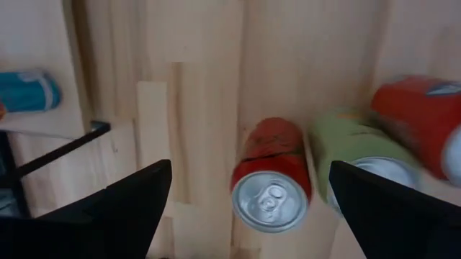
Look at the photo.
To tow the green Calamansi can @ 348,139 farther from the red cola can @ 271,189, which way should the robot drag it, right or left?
Right.
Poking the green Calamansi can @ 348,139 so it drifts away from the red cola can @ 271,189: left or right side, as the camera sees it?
Left.
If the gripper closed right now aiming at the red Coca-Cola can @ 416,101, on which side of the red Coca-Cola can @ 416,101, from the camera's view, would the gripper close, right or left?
Left.
